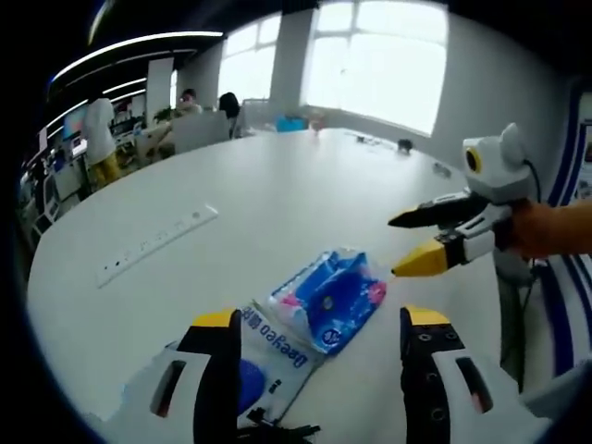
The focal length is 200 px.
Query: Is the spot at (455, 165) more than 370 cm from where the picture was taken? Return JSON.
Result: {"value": false}
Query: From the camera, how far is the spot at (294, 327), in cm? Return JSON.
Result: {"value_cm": 18.2}
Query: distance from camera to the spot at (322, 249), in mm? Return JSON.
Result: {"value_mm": 321}
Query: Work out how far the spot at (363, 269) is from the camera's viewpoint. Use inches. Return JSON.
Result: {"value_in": 10.3}
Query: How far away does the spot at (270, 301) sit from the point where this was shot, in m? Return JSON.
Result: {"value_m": 0.227}
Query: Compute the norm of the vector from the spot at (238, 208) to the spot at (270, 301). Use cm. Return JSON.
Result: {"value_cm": 23.4}
